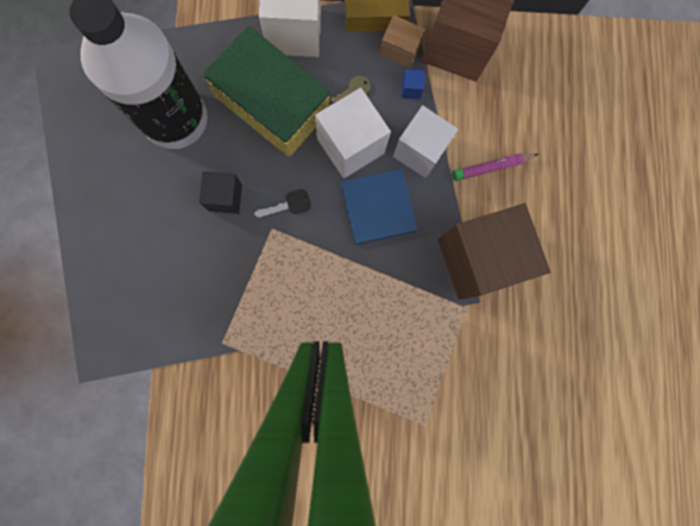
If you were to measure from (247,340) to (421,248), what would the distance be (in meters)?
0.194

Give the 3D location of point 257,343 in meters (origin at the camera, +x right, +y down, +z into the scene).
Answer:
(-0.075, 0.066, 0.337)

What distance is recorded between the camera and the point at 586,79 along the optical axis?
0.459m

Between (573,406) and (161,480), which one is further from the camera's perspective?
(573,406)

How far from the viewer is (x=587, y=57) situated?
463mm

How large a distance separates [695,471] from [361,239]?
402mm

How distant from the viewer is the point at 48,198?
1180 millimetres

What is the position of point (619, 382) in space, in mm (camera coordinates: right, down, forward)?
(270, 121, 413)

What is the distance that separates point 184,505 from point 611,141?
56.3cm

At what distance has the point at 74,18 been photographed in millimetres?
288

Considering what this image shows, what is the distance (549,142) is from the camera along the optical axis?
17.60 inches

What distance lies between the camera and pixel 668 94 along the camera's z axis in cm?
46.1

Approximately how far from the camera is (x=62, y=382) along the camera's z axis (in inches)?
43.68

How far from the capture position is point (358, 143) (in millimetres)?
384

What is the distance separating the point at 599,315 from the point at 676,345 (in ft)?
0.278

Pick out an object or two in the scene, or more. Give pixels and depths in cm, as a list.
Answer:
- key (291, 204): 42.1 cm
- box (352, 312): 34.3 cm
- tile (378, 206): 42.1 cm
- cube (493, 252): 35.9 cm
- bottle (138, 71): 32.0 cm
- block (352, 132): 38.5 cm
